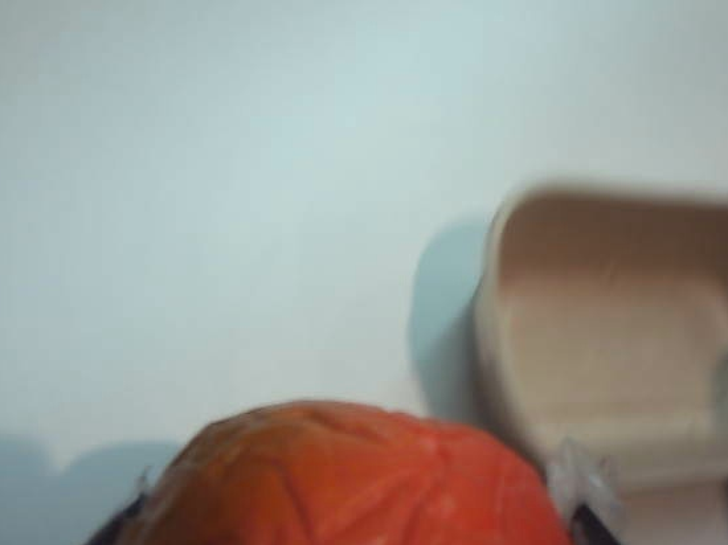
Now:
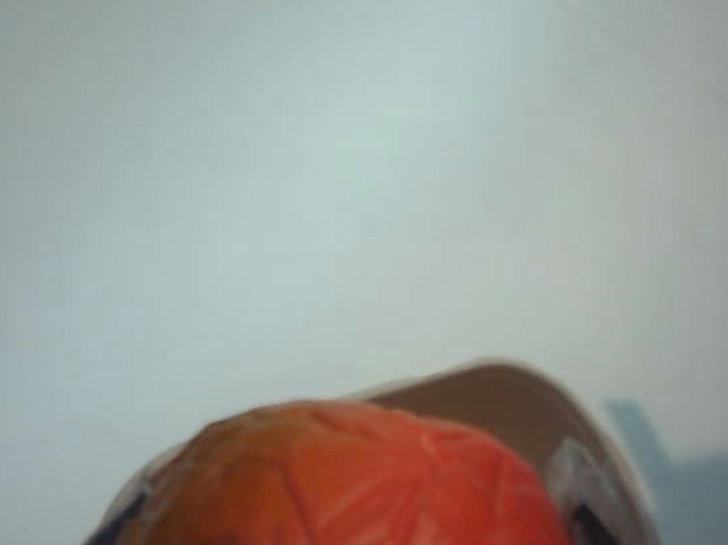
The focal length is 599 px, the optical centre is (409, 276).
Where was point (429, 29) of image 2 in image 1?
out of view
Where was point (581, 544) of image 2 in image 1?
on the gripper
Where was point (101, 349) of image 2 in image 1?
[426, 109]
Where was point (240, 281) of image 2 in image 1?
[528, 90]
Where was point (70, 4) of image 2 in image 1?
out of view
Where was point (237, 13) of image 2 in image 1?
out of view
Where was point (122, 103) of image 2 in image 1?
out of view
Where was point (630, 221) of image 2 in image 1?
out of view
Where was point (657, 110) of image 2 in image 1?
out of view
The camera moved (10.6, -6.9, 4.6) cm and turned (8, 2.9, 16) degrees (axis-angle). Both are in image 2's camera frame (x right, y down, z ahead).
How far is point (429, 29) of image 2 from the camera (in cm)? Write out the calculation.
Match in image 1: out of view, so can't triangulate
Depth by eye ≈ 46.0 cm
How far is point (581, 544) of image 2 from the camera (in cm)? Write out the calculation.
Match in image 1: it moves with the camera, so can't triangulate
Depth by eye ≈ 8.4 cm
